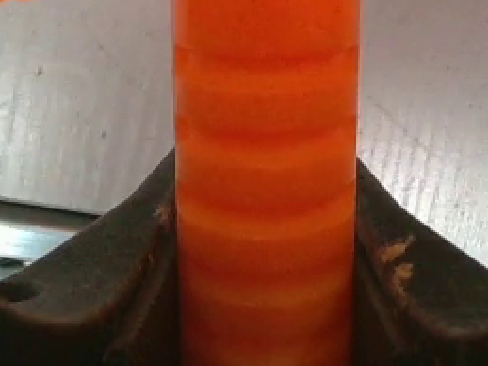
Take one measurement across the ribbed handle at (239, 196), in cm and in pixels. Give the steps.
Real span ≈ 2.3 cm
Opposite edges: (178, 196), (353, 196)
Span in the image = 353 - 178 = 175 px
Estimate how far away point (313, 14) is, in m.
0.090
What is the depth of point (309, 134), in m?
0.092
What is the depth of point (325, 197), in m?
0.094
